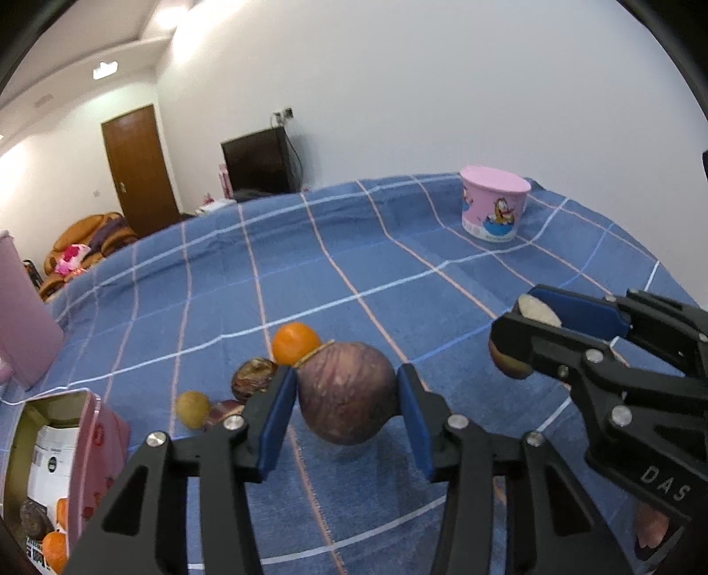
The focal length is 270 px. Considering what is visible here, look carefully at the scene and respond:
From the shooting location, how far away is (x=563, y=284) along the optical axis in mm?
233

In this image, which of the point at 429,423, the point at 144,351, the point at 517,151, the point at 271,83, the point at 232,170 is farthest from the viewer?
the point at 232,170

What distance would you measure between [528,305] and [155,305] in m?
0.369

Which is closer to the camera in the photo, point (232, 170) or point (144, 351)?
point (144, 351)

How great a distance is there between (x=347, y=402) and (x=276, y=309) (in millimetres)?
166

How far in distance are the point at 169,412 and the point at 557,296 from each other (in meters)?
0.261

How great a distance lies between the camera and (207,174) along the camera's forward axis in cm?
244.4

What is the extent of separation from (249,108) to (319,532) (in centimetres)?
217.9

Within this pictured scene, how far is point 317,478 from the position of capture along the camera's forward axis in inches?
4.95

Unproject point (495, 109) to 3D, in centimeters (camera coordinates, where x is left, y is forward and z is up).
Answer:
(-52.9, 66.6, 68.2)

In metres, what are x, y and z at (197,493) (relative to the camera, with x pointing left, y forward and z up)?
(0.090, 0.113, -0.115)

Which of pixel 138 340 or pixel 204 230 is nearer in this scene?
pixel 138 340

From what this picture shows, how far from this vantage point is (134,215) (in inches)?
116.31

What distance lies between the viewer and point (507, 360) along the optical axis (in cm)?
10.6

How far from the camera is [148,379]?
0.619 ft

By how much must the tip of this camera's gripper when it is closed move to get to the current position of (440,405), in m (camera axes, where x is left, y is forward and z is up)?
(-0.034, -0.043, -0.002)

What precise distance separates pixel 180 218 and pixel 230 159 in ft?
8.728

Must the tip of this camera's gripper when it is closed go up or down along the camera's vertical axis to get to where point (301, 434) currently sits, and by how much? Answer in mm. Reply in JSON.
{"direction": "down", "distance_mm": 46}

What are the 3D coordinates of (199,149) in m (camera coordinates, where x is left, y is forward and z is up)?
(1.613, 2.299, 1.674)

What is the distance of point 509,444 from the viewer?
65 mm

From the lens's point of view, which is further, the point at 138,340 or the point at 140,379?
the point at 138,340

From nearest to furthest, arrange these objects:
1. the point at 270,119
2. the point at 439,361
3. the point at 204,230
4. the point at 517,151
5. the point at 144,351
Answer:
the point at 439,361, the point at 144,351, the point at 204,230, the point at 517,151, the point at 270,119

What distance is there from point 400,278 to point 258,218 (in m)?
0.205

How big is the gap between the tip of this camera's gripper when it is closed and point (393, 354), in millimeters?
71

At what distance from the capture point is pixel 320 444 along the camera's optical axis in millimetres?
143

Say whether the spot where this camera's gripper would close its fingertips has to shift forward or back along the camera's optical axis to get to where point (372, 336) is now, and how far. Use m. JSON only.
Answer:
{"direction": "forward", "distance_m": 0.080}

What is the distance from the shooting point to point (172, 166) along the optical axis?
313.6 cm
